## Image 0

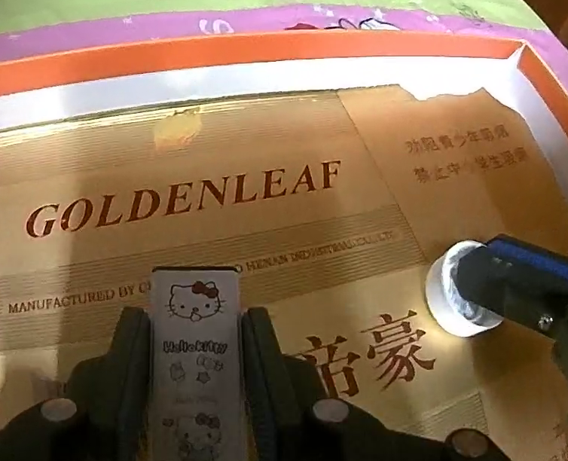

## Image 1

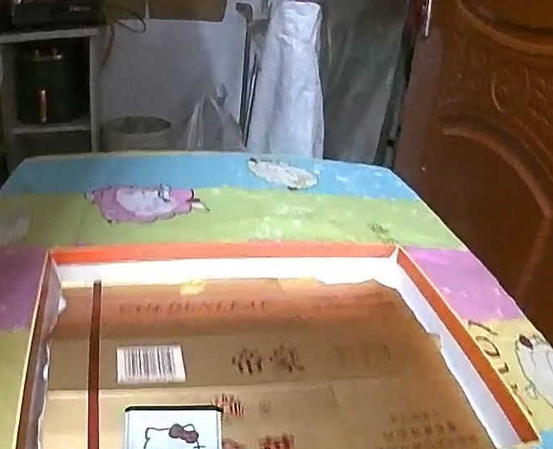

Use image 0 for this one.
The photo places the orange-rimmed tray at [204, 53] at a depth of 15.5cm.
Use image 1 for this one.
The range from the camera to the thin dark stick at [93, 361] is 29.7cm.
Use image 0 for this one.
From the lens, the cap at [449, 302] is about 14.1cm away.
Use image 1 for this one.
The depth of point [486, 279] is 50.4cm.
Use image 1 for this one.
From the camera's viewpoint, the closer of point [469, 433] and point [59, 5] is point [469, 433].
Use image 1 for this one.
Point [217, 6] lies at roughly 210.1cm from the camera.
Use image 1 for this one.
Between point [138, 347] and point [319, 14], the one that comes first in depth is point [138, 347].
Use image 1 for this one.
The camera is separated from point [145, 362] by 30.2cm.
